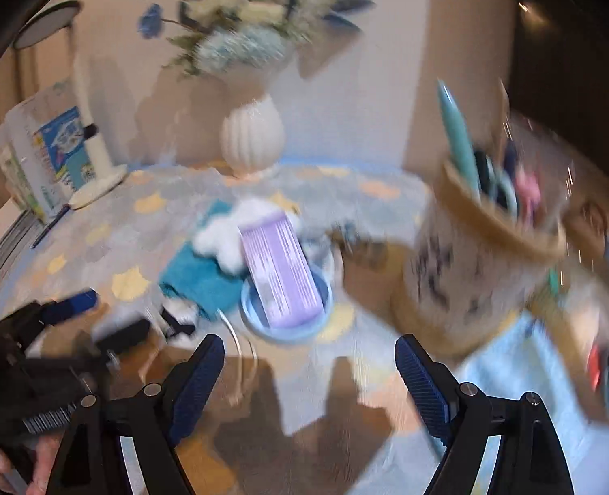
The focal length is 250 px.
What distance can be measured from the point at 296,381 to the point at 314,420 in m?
0.030

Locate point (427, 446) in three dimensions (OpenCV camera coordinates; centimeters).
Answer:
(8.0, 12.6, 10.9)

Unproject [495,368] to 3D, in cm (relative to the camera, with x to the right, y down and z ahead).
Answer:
(10.7, 6.5, 9.7)

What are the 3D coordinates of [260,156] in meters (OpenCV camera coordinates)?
(-0.059, -0.124, 0.320)

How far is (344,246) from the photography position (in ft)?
0.750

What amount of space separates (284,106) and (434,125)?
0.774ft

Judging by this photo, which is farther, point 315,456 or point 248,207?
point 248,207

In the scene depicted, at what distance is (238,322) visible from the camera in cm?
18.4

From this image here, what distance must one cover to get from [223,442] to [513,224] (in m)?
0.202

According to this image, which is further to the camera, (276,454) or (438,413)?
(276,454)

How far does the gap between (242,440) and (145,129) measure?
0.545m

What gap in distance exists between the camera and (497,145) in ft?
0.339

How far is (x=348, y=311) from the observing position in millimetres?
190

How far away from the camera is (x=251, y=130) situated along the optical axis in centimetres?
29.4

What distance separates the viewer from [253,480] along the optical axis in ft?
0.326

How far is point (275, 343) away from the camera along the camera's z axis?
171 mm

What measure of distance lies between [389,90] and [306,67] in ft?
0.412

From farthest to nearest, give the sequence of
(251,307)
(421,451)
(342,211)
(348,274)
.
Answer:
(342,211)
(348,274)
(251,307)
(421,451)

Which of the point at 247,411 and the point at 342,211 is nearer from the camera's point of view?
the point at 247,411

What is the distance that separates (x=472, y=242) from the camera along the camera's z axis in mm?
98

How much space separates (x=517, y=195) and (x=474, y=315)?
7.2cm

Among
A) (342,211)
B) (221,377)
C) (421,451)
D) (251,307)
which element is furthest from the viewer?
(342,211)

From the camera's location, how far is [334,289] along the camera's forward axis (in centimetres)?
20.5
